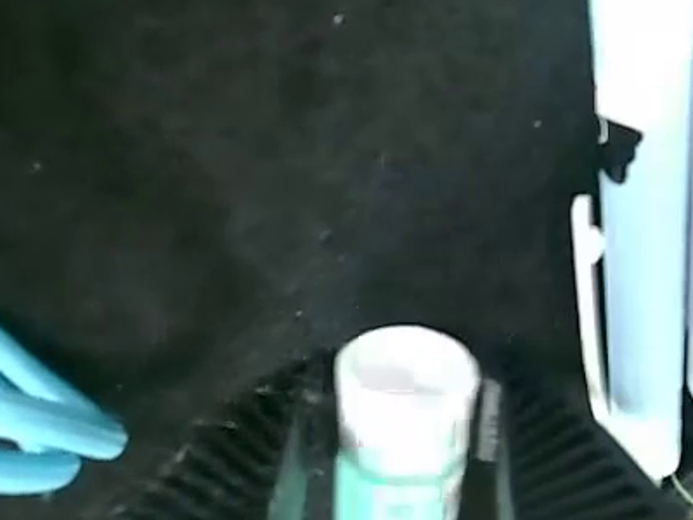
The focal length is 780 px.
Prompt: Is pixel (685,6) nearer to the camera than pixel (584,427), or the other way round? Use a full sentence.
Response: Weighing pixel (584,427) against pixel (685,6) for camera distance, the nearer is pixel (685,6).

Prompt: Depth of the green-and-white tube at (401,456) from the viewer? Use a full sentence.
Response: The green-and-white tube at (401,456) lies at roughly 11.6 cm from the camera.

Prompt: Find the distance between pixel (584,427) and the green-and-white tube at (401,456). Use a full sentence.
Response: Pixel (584,427) and the green-and-white tube at (401,456) sit about 2.7 cm from each other.

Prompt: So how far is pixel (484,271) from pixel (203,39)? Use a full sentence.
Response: The straight-line distance between pixel (484,271) and pixel (203,39) is 5.1 cm.

